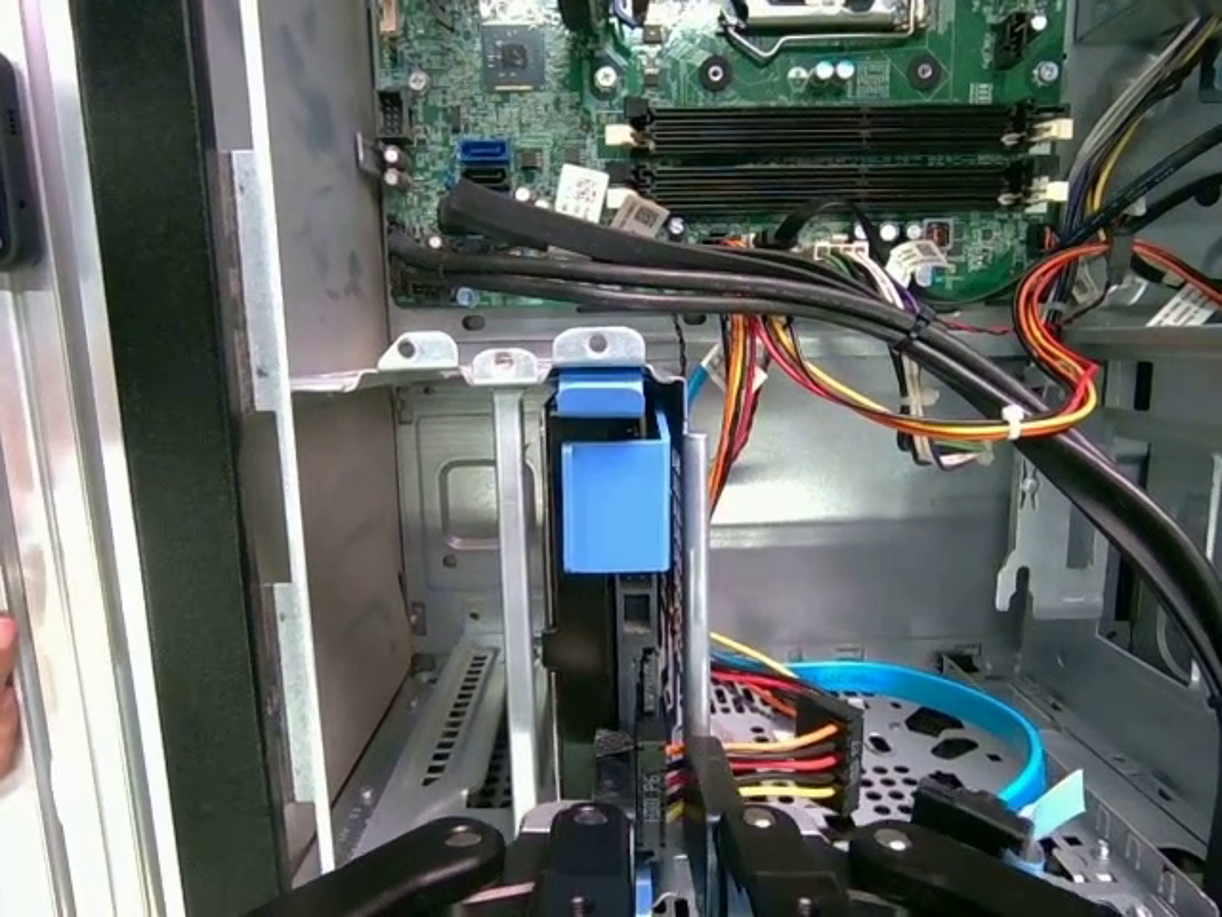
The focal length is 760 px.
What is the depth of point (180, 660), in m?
0.135
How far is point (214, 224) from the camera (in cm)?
12.6
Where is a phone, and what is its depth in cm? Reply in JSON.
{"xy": [20, 218], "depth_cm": 28.1}
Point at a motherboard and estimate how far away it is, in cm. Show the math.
Location: (722, 113)
Endpoints: (382, 149), (1056, 149)
Apparent size = 1056 − 382 = 674 px
Physical size ≈ 23.8 cm
Distance = focal length × physical size ÷ apparent size = 760 × 23.8 ÷ 674 = 26.8 cm
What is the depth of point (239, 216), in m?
0.130
